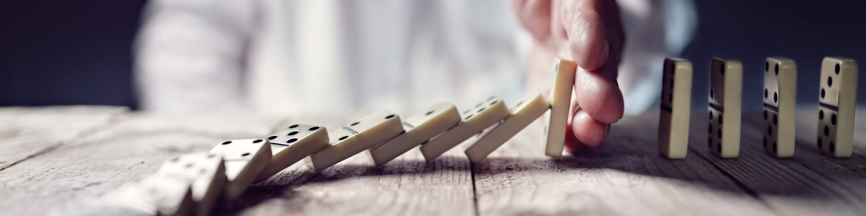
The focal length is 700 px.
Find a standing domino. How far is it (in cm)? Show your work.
Location: (675, 108)
Opposite edges: (672, 158), (678, 59)
Apparent size = sqrt((678 - 672)^2 + (158 - 59)^2) = 99 px
True size ≈ 4.8 cm
Distance = focal length * true size / apparent size = 700 * 4.8 / 99 = 33.9 cm
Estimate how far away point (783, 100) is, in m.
0.335
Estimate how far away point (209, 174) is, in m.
0.269
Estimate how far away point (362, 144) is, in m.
0.327
